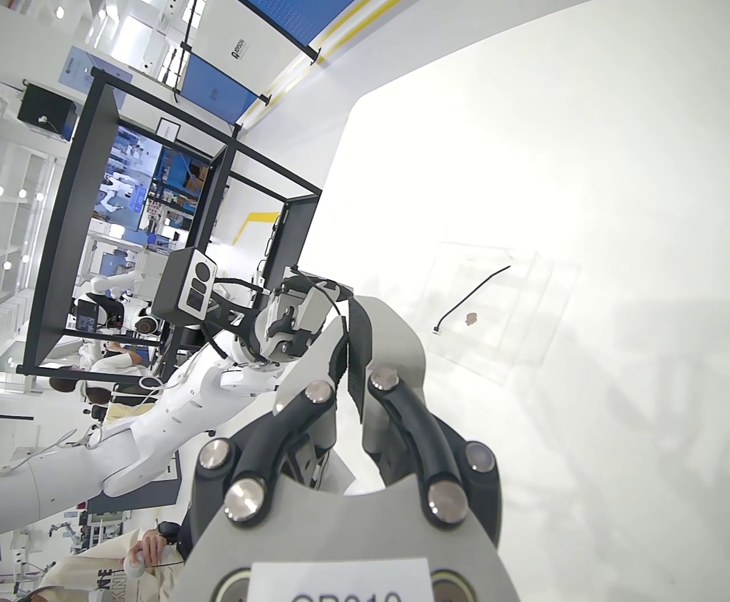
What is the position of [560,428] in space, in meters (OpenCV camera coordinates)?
(0.162, 0.092, 0.207)

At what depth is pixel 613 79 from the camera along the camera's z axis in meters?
0.216

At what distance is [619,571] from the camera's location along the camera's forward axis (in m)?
0.159

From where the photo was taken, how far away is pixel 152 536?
864mm

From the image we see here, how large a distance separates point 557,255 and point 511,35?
1.080ft

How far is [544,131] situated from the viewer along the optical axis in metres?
0.260

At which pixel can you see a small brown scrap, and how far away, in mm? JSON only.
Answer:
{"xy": [471, 318], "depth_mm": 283}

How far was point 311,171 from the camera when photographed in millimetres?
2100

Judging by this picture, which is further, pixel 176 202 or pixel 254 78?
pixel 176 202

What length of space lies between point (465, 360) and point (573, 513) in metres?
0.139

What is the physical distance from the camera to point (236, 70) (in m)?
2.977

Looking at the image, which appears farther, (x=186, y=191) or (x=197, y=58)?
(x=186, y=191)

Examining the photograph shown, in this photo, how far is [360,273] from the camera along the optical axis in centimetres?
43.2

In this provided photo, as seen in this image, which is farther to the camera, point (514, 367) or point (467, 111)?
point (467, 111)

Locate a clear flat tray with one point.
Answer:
(529,342)

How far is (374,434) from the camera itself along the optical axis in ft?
0.282

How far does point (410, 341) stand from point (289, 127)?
10.994 feet

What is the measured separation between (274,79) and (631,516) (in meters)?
4.226

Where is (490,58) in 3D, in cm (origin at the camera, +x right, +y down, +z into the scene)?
(18.5, -34.5, 33.1)
